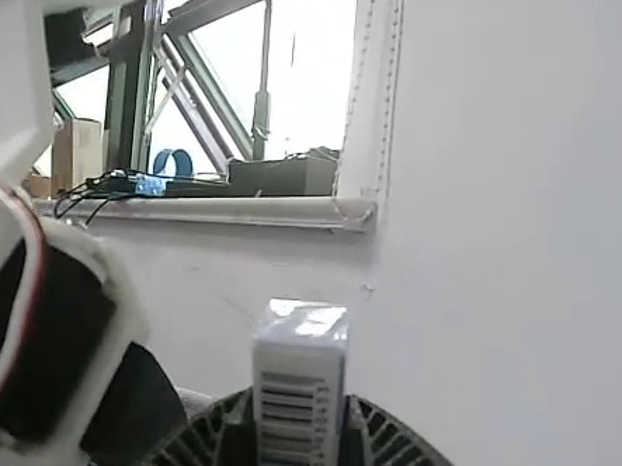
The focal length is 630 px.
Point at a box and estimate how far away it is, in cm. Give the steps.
Pixel: (298, 462)
Endpoints: (257, 455), (339, 455)
Size in pixels = 339 - 257 = 82 px
Physical size ~ 1.6 cm
Depth = focal length * physical size / size in pixels = 630 * 1.6 / 82 = 12.3 cm
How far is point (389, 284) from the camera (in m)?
0.59
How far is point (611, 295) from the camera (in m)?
0.44
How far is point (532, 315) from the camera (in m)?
0.48
